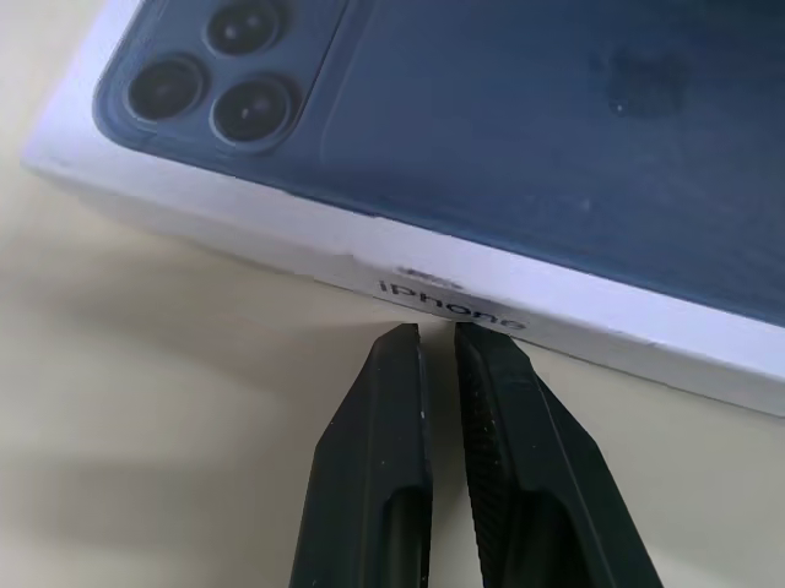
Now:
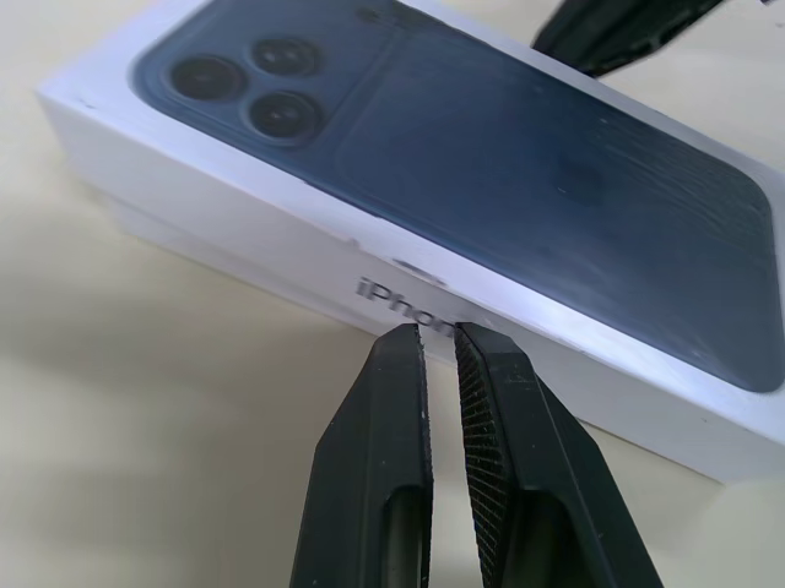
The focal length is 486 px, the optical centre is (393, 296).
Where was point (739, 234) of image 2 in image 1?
out of view
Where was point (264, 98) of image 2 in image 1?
moved
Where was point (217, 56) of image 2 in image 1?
moved
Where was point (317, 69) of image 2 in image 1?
moved
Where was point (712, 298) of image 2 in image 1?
out of view
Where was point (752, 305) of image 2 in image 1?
out of view
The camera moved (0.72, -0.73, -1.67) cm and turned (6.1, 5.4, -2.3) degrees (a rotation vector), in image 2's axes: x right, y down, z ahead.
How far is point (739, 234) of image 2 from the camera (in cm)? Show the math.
Match in image 1: out of view, so can't triangulate
Depth by eye ≈ 12.0 cm
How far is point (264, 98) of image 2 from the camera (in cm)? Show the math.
Match in image 1: it moved, so can't triangulate
Depth by eye ≈ 10.0 cm
